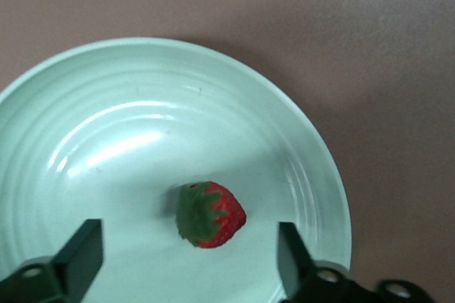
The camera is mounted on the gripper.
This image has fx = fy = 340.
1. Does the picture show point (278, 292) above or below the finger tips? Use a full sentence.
Point (278, 292) appears below the finger tips in the picture.
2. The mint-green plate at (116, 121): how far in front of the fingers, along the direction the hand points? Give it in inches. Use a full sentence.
Projected onto the approach axis, the distance from the fingertips to the mint-green plate at (116, 121) comes to 0.8 in.
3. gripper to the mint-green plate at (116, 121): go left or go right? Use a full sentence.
To grasp the mint-green plate at (116, 121), the jaws have to slide left.
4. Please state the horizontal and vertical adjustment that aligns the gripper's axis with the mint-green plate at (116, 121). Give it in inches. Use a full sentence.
To center the mint-green plate at (116, 121) on the tool axis, the gripper moves 1.6 in left and 2.3 in up.
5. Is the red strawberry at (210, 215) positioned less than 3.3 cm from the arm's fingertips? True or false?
True.
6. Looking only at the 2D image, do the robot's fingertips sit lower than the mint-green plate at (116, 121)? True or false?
True.
